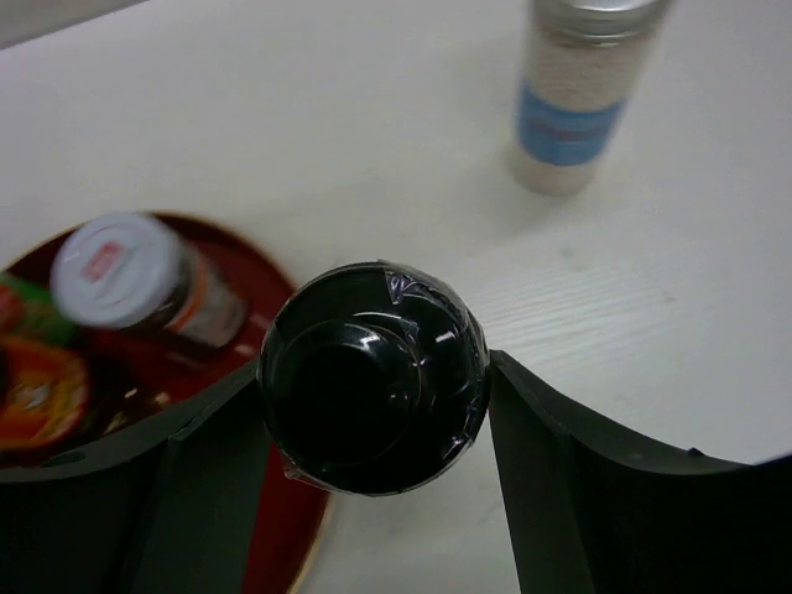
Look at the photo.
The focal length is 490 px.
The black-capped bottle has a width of 5.6 centimetres.
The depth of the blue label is 25.6 centimetres.
